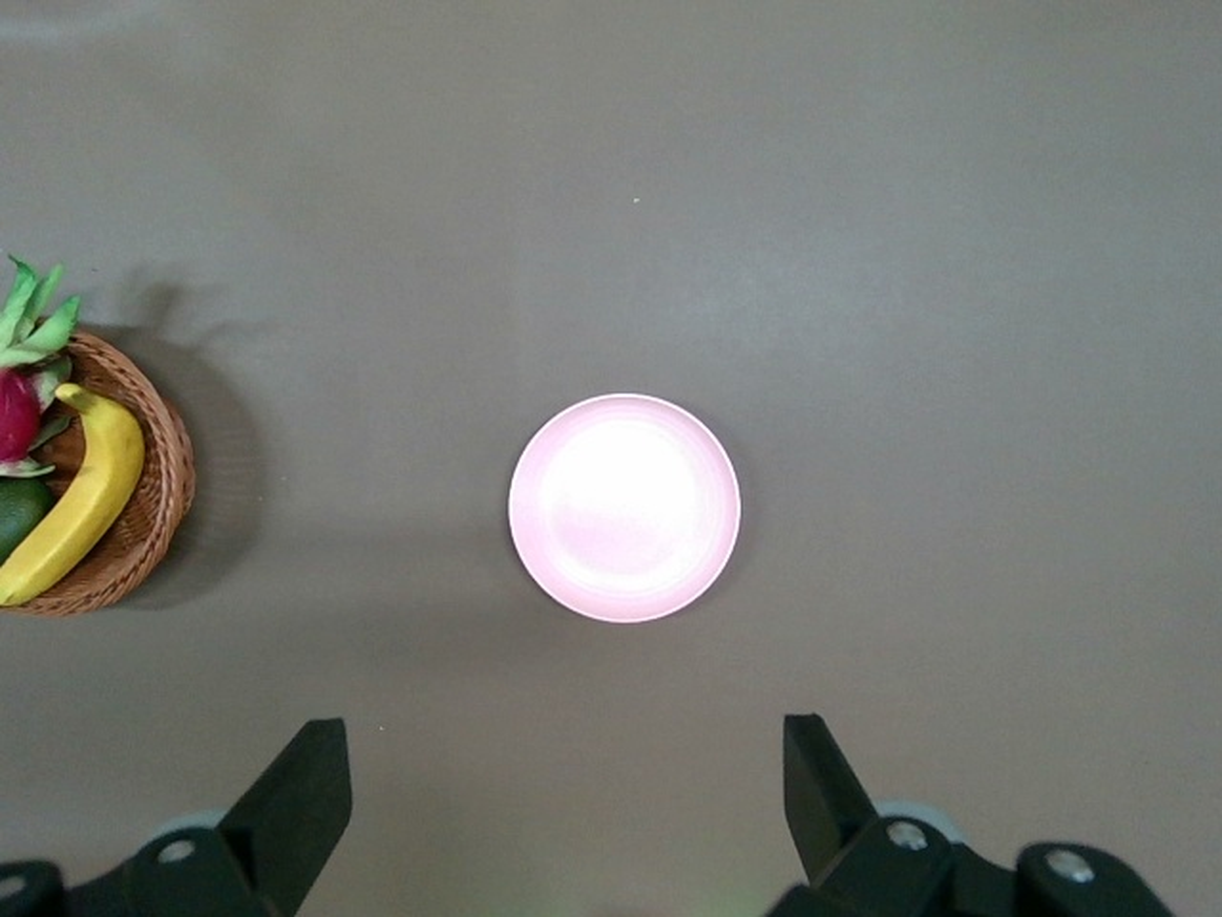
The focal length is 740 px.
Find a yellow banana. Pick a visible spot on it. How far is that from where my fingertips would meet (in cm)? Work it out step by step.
Where the fingertips would meet: at (567, 730), depth ≈ 16.4 cm
Yellow banana: at (79, 503), depth ≈ 60.7 cm
Ahead = object depth - fingertip depth = 60.7 - 16.4 = 44.3 cm
Right of the fingertips ≈ -43.4 cm
Down from the fingertips ≈ -2.5 cm
Distance = √(ahead² + right² + down²) = √(44.3² + (-43.4)² + (-2.5)²) = 62.1 cm
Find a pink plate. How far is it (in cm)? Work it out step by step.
Pixel: (627, 511)
Edge pixels: (543, 426), (707, 589)
Span in the image = √((707 - 543)² + (589 - 426)²) = 231 px
Actual span ≈ 19.9 cm
Distance = focal length · actual span / span in the image = 740 · 19.9 / 231 = 63.7 cm
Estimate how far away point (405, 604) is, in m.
0.669
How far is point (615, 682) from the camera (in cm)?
66.8
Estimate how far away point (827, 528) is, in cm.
65.0
